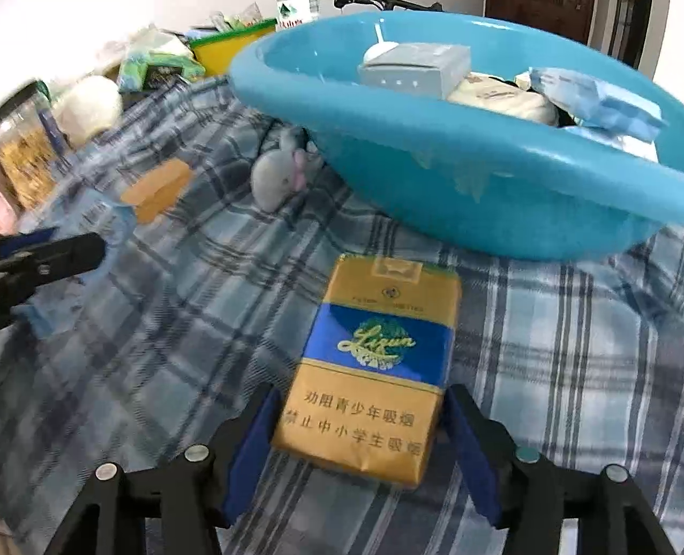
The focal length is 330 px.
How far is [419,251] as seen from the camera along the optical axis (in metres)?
0.154

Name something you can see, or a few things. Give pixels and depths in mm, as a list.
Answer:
- plaid cloth (600, 374): 103 mm
- blue plastic basin (520, 203): 97 mm

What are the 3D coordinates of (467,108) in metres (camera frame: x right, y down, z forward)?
(0.029, -0.041, 0.067)

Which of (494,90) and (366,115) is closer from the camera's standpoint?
(366,115)

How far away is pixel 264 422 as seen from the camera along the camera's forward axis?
0.090 m

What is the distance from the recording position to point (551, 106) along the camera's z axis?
0.128 metres

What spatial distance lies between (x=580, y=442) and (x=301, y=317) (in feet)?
0.425

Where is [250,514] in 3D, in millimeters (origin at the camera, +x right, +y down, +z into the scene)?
(-35, 85, 93)

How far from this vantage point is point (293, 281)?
0.499 feet

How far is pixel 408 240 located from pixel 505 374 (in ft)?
0.258

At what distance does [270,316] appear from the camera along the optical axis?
0.470ft

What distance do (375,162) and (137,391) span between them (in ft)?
0.480

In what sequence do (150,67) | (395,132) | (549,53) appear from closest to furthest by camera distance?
1. (395,132)
2. (549,53)
3. (150,67)

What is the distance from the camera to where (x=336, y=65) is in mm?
226

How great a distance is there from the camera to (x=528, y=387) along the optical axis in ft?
0.363

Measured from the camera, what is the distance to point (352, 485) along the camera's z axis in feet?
0.321

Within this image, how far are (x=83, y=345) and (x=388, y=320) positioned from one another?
0.175 m

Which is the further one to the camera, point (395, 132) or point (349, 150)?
point (349, 150)
